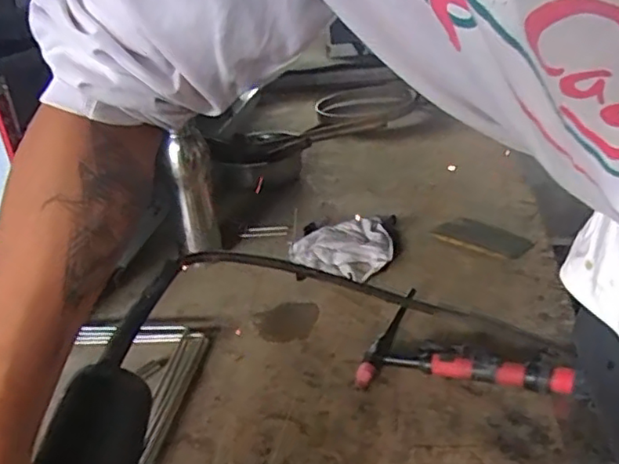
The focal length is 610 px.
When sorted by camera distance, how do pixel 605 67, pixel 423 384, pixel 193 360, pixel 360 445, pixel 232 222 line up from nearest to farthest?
pixel 605 67
pixel 360 445
pixel 423 384
pixel 193 360
pixel 232 222

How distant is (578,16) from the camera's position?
0.194m

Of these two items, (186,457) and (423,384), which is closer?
(186,457)

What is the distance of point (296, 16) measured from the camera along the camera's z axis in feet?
1.149

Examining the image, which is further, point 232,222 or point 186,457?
point 232,222

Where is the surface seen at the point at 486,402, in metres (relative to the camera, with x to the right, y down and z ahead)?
(0.174, 0.167, 0.596)

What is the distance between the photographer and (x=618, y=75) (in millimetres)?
200

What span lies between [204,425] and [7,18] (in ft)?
1.649

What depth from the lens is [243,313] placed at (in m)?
0.772

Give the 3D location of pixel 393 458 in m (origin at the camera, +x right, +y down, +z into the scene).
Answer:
(0.076, 0.203, 0.544)

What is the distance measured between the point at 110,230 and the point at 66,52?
110mm

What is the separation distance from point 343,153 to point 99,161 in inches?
39.51

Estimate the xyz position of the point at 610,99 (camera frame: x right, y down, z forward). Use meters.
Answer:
(0.104, -0.045, 0.209)

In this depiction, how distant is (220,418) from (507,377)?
0.937 feet

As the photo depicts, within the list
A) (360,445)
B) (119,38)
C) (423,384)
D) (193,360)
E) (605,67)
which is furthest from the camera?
(193,360)

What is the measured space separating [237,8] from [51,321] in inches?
8.13

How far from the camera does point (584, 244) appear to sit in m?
0.498

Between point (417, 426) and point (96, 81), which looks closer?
point (96, 81)

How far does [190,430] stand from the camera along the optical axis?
0.595m

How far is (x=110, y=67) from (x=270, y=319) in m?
0.452

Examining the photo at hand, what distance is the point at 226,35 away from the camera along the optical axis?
0.343 m

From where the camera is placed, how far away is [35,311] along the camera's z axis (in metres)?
0.346

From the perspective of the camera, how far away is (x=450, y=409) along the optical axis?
0.591 meters
